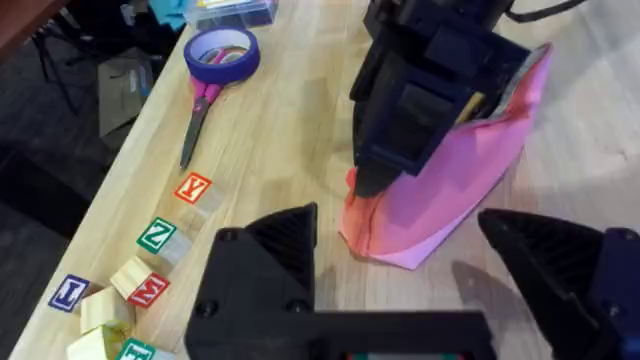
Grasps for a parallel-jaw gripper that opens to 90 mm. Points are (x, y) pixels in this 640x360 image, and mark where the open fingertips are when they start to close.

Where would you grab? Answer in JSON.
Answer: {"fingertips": [[203, 233], [204, 171]]}

